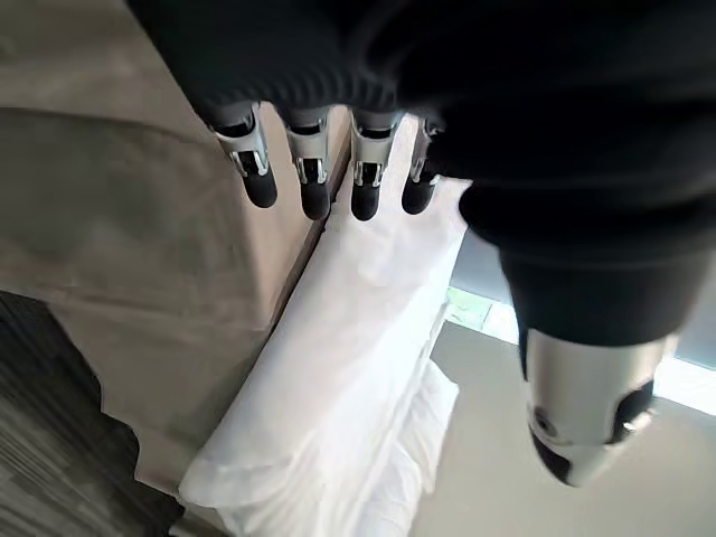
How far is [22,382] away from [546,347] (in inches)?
30.63

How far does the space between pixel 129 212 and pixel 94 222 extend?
4.3 centimetres

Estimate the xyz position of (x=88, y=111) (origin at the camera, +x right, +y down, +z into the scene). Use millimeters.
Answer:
(-176, -113, 222)

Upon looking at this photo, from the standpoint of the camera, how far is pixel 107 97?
21.8 cm

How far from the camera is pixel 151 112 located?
0.719ft

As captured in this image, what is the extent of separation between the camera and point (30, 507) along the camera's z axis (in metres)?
0.597

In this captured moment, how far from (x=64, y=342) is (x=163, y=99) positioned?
1.952 ft

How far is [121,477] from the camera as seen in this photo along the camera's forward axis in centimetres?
75.7

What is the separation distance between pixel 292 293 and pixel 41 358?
1.816ft

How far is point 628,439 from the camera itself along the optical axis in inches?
2.88

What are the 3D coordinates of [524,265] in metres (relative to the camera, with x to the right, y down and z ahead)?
(0.028, -0.004, 0.062)

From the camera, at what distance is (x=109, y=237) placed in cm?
29.1

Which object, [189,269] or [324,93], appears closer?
[324,93]

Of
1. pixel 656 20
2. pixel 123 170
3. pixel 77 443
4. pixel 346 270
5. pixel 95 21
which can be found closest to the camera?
pixel 656 20

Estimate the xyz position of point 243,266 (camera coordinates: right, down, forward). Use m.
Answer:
(-0.095, -0.017, 0.271)

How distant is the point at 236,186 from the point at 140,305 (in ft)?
0.546

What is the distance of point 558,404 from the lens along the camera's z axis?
0.074 metres

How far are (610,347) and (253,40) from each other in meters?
0.081

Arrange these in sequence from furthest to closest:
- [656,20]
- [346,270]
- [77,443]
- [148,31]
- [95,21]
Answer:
[77,443] > [346,270] > [95,21] > [148,31] > [656,20]

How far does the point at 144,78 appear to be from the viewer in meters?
0.214

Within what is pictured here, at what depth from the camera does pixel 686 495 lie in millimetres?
1087

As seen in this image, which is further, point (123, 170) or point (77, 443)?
point (77, 443)

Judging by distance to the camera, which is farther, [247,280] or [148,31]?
[247,280]
